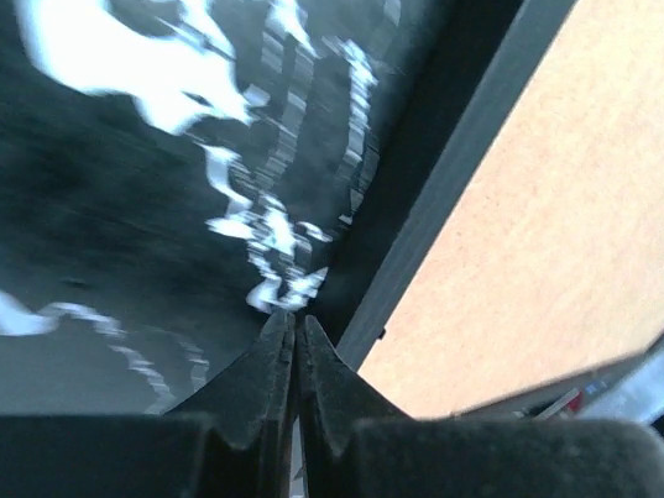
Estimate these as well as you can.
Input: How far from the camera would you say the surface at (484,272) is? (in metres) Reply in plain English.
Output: The surface at (484,272) is at a depth of 0.191 metres.
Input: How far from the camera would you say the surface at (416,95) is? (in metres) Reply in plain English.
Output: The surface at (416,95) is at a depth of 0.122 metres.
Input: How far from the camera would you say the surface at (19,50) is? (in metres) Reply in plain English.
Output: The surface at (19,50) is at a depth of 0.073 metres.
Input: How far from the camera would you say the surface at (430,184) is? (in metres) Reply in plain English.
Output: The surface at (430,184) is at a depth of 0.126 metres.
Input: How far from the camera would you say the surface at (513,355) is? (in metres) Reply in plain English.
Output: The surface at (513,355) is at a depth of 0.269 metres.
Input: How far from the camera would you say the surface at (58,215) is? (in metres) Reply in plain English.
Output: The surface at (58,215) is at a depth of 0.093 metres.
